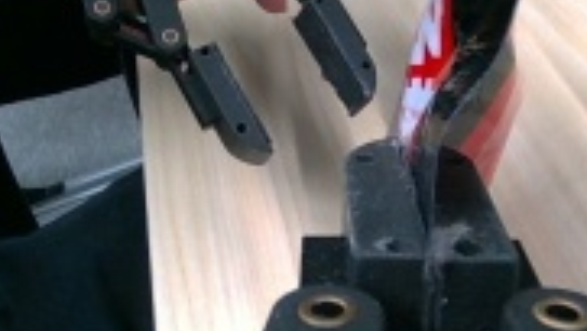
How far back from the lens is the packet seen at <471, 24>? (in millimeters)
Roughly 94mm from the viewpoint.

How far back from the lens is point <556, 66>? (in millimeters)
Roughly 274mm from the viewpoint.

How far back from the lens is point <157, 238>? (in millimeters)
Roughly 282mm from the viewpoint.

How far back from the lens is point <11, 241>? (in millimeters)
Roughly 372mm from the viewpoint.

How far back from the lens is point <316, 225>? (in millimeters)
Roughly 259mm from the viewpoint.

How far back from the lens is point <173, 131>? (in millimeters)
Roughly 327mm from the viewpoint.

